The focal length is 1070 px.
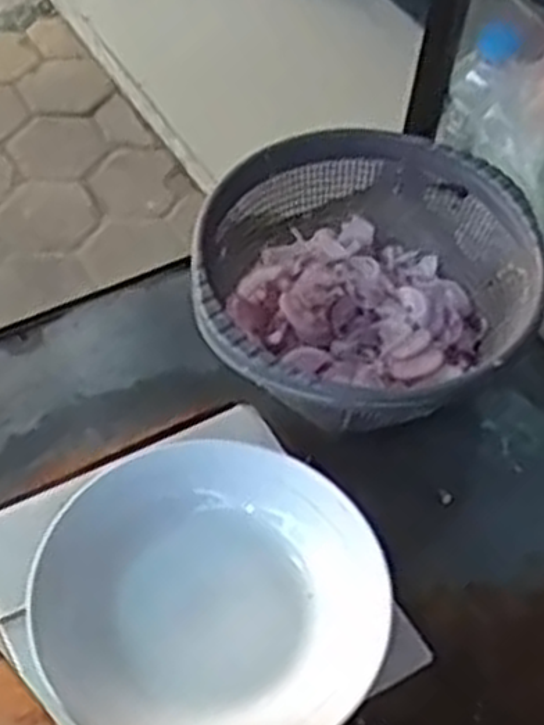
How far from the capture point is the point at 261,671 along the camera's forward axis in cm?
67.7

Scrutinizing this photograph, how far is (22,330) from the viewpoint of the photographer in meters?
0.851

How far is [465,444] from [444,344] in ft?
0.253

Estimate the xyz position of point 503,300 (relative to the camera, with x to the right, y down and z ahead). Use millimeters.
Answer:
(180, -49, 839)

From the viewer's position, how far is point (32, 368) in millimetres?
828

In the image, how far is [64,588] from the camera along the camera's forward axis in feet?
2.194

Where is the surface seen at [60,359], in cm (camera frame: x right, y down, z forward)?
(-16.5, -0.2, 83.0)

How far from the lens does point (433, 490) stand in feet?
2.538

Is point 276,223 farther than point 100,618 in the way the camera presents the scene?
Yes

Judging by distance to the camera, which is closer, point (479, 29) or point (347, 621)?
point (347, 621)

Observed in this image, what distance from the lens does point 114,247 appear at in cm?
213.1

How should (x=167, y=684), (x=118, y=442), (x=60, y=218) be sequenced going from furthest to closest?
(x=60, y=218)
(x=118, y=442)
(x=167, y=684)

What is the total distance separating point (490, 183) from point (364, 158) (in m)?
0.099

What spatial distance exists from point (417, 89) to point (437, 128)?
0.125 feet

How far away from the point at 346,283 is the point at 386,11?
2.132 m

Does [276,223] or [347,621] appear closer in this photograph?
[347,621]

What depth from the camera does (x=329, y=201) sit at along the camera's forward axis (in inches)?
34.19

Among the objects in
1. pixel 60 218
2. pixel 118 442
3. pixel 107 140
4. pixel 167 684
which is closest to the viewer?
pixel 167 684

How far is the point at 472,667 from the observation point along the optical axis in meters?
0.700

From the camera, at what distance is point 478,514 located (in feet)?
2.517

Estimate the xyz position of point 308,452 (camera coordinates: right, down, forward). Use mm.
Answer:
(27, 67, 788)

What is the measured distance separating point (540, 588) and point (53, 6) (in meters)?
2.343

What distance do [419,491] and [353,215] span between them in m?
0.245
